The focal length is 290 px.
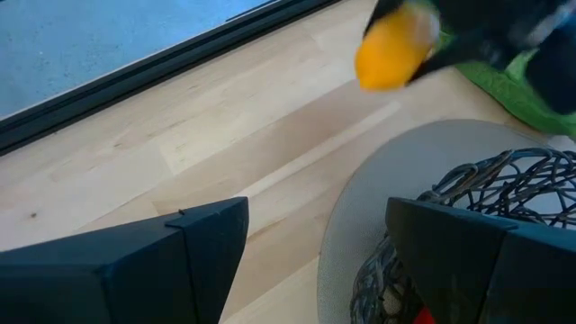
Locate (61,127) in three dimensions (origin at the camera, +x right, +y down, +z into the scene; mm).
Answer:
(-222, -37, 280)

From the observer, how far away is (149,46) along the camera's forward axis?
1132mm

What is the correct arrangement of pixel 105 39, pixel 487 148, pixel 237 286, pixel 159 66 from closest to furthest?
1. pixel 237 286
2. pixel 159 66
3. pixel 487 148
4. pixel 105 39

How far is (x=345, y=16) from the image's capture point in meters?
0.366

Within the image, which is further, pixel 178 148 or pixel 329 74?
pixel 329 74

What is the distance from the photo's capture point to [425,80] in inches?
14.00

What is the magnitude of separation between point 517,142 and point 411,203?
33.5cm

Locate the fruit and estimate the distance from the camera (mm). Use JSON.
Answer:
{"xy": [394, 55], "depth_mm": 207}

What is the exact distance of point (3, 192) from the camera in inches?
10.14

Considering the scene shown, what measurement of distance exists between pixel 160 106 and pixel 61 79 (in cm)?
104.4

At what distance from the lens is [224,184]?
0.946ft

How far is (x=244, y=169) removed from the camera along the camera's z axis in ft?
0.969

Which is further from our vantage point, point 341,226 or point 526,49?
point 341,226

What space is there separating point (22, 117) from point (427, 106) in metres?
0.419

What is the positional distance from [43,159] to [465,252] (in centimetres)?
34.0

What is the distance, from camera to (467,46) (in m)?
0.179

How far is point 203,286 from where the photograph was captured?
0.233 ft

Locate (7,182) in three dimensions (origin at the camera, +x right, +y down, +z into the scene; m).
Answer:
(-0.255, 0.015, 0.260)
